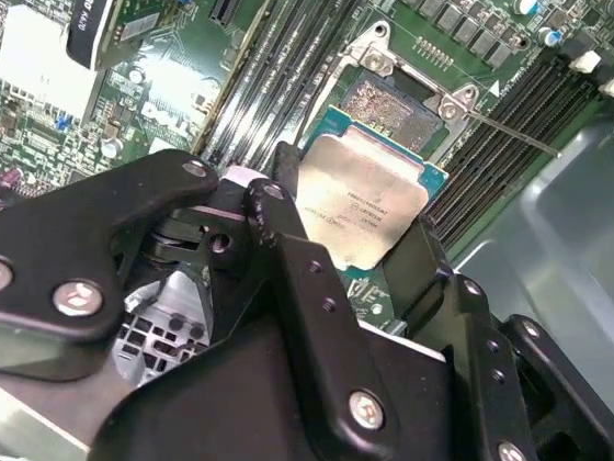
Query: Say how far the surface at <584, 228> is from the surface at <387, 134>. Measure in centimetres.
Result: 10.7 centimetres.
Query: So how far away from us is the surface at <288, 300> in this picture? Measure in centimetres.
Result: 7.7 centimetres.
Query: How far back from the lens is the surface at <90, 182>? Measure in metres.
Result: 0.082 metres.
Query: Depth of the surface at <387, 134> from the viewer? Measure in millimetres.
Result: 230 millimetres.
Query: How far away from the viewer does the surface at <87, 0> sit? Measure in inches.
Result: 5.6 inches.
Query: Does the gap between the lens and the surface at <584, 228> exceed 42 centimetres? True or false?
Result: False.
